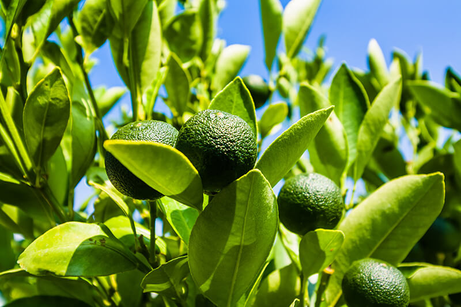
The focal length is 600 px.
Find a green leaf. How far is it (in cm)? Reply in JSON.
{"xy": [233, 239], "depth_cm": 25.2}
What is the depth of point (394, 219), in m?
0.34
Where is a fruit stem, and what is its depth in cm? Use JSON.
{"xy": [152, 233], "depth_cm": 28.8}
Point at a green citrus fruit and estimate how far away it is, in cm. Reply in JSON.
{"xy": [218, 147], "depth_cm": 25.5}
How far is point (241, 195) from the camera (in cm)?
23.9
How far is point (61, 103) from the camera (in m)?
0.30
